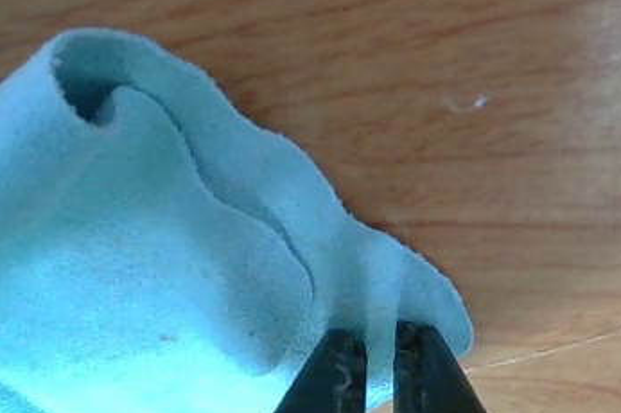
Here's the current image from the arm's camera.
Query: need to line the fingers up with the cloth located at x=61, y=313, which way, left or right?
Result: left
